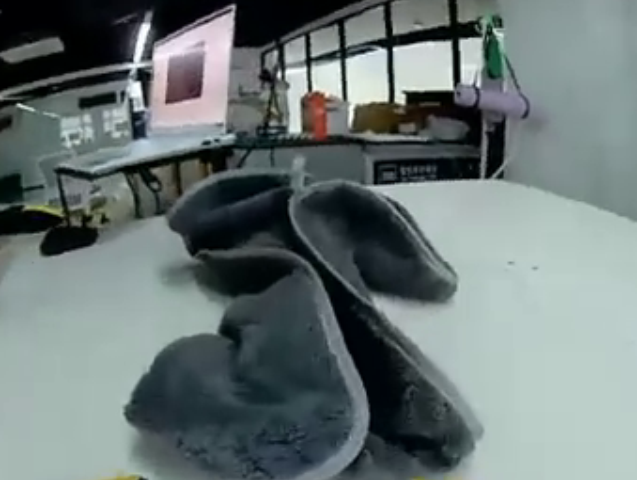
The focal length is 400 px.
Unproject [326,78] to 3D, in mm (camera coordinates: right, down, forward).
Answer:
(142, -2233, 5138)

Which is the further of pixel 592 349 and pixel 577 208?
pixel 577 208

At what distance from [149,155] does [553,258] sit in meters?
0.616

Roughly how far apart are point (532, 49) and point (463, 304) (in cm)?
256.1

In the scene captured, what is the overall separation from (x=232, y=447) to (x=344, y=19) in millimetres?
5301

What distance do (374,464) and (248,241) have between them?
0.787 feet

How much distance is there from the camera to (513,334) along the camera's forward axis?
0.995 feet

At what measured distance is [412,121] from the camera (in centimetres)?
282.1

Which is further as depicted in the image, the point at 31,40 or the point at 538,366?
the point at 31,40

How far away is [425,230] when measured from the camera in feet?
1.908

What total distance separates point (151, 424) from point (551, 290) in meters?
0.407

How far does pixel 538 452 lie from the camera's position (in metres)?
0.178

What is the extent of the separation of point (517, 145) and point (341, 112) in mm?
1216

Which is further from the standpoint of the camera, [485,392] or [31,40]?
[31,40]

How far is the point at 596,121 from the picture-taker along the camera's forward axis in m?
1.865

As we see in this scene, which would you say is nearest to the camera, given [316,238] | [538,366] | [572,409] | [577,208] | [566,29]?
[572,409]

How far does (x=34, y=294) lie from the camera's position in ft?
1.264

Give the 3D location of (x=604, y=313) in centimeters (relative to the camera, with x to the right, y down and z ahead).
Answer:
(30.1, 6.3, 33.0)

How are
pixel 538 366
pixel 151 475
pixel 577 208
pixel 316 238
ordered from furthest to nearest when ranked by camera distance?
pixel 577 208 > pixel 316 238 > pixel 538 366 > pixel 151 475

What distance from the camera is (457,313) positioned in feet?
1.114

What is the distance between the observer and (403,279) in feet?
1.129

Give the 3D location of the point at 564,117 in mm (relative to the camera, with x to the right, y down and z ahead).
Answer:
(1541, -806, 2049)

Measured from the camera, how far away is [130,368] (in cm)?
26.1
